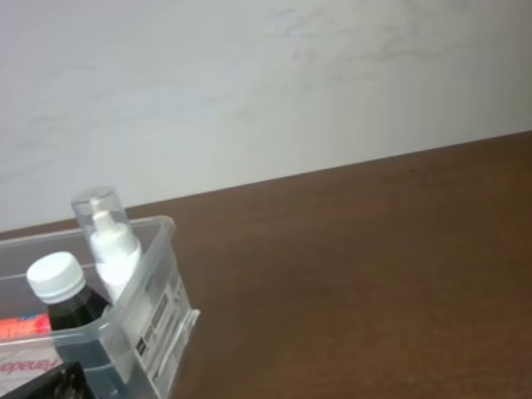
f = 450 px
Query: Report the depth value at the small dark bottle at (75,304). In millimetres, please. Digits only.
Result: 297
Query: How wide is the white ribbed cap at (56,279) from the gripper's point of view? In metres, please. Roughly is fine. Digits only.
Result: 0.03
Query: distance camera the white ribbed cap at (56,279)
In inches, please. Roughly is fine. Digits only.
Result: 11
